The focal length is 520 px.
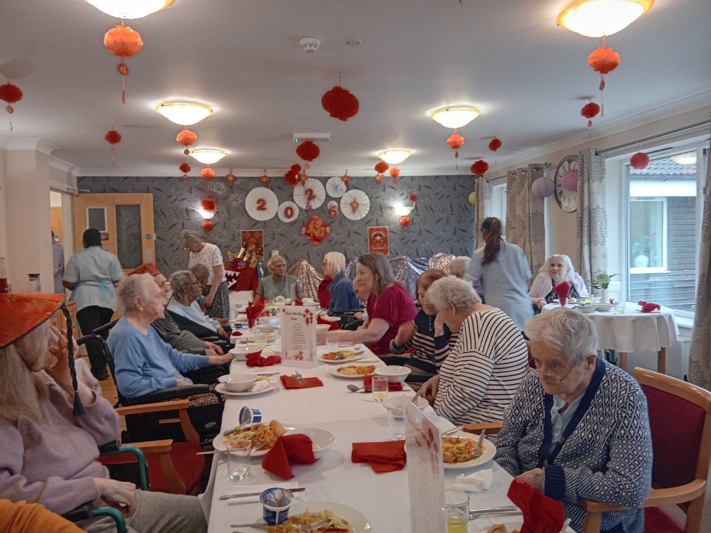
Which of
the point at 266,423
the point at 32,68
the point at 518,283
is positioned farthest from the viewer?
the point at 518,283

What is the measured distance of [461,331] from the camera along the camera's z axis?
7.61ft

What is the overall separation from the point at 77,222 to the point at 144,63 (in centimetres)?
565

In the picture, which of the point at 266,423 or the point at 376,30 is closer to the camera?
the point at 266,423

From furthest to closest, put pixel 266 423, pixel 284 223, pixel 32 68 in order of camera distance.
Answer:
pixel 284 223, pixel 32 68, pixel 266 423

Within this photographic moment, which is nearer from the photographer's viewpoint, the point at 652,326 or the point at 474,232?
the point at 652,326

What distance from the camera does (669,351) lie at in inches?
217

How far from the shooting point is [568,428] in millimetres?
1643

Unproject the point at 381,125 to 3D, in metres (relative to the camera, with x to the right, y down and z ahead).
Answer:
(0.30, -1.58, 5.87)

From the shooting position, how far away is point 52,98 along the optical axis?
178 inches

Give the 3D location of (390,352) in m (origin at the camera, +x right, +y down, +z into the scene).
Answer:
(0.25, 0.61, 3.75)

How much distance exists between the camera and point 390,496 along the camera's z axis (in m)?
1.34

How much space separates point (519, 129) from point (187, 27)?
432cm

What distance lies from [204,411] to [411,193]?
7.56 meters

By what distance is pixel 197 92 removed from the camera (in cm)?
441

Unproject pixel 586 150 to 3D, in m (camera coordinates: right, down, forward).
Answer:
(2.77, -1.39, 6.29)

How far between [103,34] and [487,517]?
3.36 meters

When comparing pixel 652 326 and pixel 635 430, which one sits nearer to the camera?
pixel 635 430

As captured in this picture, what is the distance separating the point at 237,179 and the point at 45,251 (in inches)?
134

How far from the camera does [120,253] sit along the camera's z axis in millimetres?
8711

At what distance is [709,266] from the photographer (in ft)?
15.4

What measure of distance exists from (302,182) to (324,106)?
575cm

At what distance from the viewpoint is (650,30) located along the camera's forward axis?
3.33 meters
